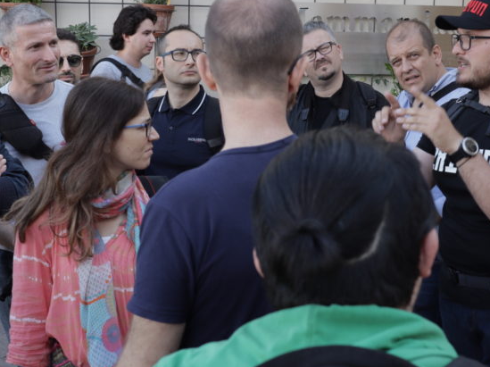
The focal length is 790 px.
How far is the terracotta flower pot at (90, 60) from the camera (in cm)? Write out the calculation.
Opposite edges: (93, 45), (83, 75)
Actual size ≈ 25.8 cm
Size in pixels = √((93 - 83)² + (75 - 45)²) = 32 px
Distance from the camera = focal length · actual size / size in pixels = 790 · 25.8 / 32 = 636.9 cm
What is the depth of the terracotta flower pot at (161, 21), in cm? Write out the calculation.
Opposite edges: (157, 4), (157, 37)
Actual size ≈ 27.7 cm
Size in pixels = 37 - 4 = 33 px
Distance from the camera = focal length · actual size / size in pixels = 790 · 27.7 / 33 = 663.1 cm
